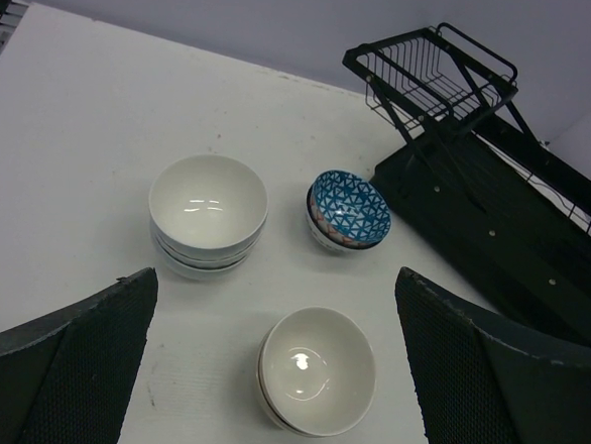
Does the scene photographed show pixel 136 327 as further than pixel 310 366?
No

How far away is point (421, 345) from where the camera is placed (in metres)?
0.12

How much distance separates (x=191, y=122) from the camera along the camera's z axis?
0.59m

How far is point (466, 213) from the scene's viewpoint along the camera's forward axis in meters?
0.56

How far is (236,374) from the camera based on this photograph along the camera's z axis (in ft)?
1.36

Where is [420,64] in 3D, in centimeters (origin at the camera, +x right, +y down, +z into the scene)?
(23.8, -30.1, 75.4)

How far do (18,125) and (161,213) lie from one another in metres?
0.27

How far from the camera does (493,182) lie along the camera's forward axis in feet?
2.38

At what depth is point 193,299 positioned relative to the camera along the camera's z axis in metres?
0.45

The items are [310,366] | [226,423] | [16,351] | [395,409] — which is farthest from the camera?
[395,409]

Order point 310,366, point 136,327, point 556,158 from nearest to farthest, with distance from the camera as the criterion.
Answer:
point 136,327 < point 310,366 < point 556,158

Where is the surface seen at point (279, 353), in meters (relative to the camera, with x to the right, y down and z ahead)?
(-0.017, 0.140, 0.416)

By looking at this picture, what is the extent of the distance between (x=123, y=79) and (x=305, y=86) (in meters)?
0.32

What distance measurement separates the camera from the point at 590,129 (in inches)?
35.78

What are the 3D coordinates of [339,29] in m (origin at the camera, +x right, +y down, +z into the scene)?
(0.078, -0.341, 0.703)

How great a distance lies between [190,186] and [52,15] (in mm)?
441

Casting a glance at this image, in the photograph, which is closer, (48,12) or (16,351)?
(16,351)

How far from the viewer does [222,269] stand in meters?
0.41

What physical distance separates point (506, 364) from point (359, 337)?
0.33m

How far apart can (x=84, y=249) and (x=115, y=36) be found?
39.5 centimetres

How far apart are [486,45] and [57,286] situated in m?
0.81

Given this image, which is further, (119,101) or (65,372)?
(119,101)

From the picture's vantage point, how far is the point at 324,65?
75.9 cm
